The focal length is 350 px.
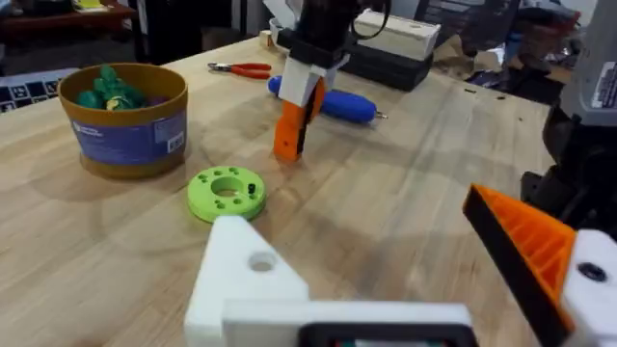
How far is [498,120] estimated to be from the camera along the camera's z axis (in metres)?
0.718

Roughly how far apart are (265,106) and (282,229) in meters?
0.310

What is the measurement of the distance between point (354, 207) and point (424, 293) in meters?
0.132

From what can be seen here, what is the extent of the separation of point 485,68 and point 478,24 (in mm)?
269

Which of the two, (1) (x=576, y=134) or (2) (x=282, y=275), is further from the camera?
(1) (x=576, y=134)

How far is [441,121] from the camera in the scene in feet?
2.220

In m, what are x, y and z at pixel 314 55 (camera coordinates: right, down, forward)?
(0.009, -0.128, 0.370)

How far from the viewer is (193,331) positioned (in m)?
0.104

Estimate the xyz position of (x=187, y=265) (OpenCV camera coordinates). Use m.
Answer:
(-0.114, 0.085, 0.338)

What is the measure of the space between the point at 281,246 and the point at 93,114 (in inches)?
9.25

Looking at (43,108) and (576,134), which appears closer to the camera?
(576,134)

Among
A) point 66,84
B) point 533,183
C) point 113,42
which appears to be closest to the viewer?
point 66,84

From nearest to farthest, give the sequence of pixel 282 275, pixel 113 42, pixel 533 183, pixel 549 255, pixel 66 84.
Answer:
pixel 282 275 < pixel 549 255 < pixel 66 84 < pixel 533 183 < pixel 113 42

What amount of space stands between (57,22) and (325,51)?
1319 millimetres

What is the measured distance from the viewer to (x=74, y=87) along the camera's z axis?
41.8cm

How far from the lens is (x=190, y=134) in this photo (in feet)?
1.732

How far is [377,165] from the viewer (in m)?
0.524

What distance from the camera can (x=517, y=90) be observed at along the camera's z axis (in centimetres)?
127.6

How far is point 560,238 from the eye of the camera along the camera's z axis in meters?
0.159

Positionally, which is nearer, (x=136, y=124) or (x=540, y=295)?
(x=540, y=295)

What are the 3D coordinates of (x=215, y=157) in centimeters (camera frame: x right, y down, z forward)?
(-12.5, -2.7, 48.7)

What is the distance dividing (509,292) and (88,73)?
0.543 metres

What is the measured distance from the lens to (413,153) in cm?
56.4
